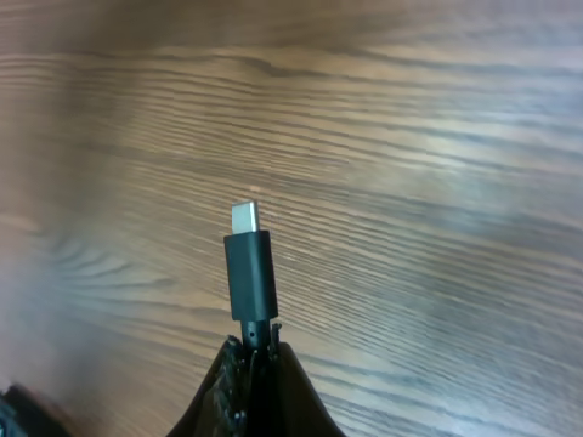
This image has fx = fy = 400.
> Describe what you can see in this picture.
A cable connector with a metal tip is held at the end of a dark gripper, above a surface with a wood-grain pattern. The surface is slightly blurred, and part of another dark object shows in the bottom left corner.
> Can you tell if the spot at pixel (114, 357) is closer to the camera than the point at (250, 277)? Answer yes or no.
no
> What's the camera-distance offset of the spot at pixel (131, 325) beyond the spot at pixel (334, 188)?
Subtracting the depth of the spot at pixel (334, 188) from that of the spot at pixel (131, 325) gives 0.100 m.
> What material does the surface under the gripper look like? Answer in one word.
Wood
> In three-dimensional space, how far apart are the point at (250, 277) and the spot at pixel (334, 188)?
distance from the point at (250, 277) to the spot at pixel (334, 188) is roughly 0.140 m
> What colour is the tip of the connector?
The tip of the connector is silver.
